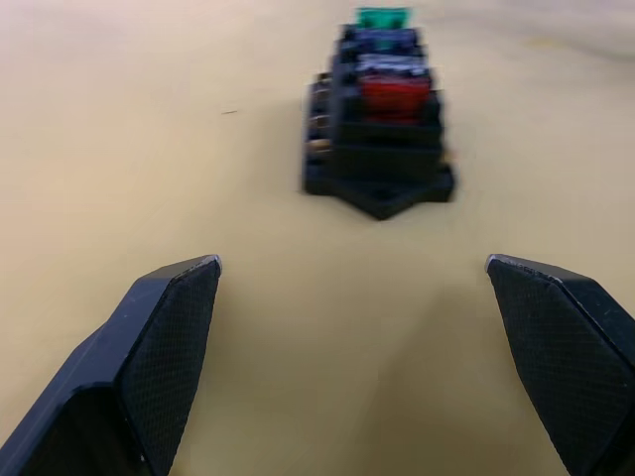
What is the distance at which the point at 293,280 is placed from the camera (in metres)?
0.11

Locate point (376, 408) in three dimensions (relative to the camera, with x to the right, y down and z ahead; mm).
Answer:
(13, 38, 86)

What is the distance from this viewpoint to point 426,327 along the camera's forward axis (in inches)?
3.88

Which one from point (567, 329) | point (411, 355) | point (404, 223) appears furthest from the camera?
point (404, 223)

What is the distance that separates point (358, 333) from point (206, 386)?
0.123ft

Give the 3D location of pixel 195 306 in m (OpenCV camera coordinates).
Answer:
(-0.025, 0.015, 0.083)

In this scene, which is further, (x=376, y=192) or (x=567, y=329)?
(x=376, y=192)

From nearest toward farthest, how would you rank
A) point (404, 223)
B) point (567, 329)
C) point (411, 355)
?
point (567, 329), point (411, 355), point (404, 223)

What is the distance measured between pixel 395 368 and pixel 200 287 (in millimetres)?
48

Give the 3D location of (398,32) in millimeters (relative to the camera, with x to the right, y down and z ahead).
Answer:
(28, -71, 137)

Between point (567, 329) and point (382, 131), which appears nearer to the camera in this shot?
point (567, 329)

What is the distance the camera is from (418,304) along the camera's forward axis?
10.4 cm

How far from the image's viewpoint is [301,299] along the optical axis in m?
0.10

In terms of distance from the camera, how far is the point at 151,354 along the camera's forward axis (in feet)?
0.21

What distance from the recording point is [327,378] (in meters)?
0.09

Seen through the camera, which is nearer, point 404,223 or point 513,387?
point 513,387

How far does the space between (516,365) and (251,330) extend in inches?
2.41

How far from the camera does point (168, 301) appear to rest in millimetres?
70

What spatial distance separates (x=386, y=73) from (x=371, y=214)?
4.2 centimetres

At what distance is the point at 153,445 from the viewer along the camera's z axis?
0.208 ft

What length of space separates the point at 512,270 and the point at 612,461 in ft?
0.13

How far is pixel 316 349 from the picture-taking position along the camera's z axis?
0.10 metres
